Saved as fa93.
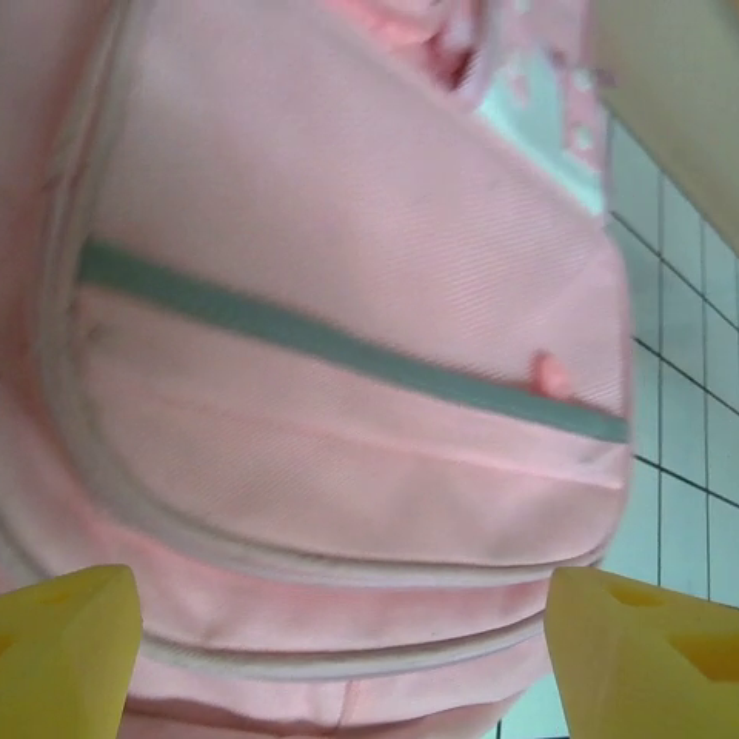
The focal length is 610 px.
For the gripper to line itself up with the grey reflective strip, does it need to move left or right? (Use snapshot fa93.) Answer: left
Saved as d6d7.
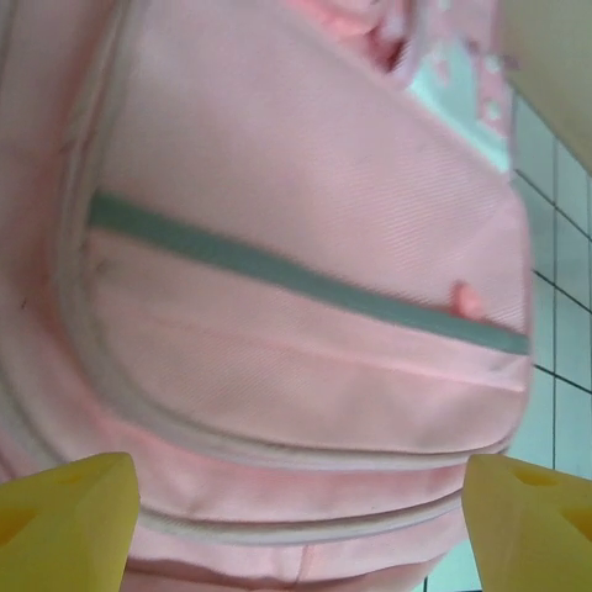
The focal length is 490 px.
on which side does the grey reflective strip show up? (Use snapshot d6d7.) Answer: left
